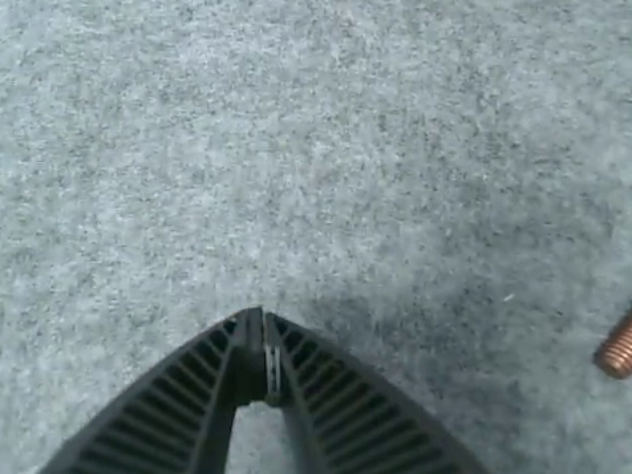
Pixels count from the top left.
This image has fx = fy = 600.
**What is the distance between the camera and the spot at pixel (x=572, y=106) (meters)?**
0.200 meters

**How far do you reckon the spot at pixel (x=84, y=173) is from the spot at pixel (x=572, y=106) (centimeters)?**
16.1 centimeters

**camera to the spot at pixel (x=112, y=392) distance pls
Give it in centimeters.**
16.4 centimeters

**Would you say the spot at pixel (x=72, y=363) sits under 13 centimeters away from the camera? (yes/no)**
No

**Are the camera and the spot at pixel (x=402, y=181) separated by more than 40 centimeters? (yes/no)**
No

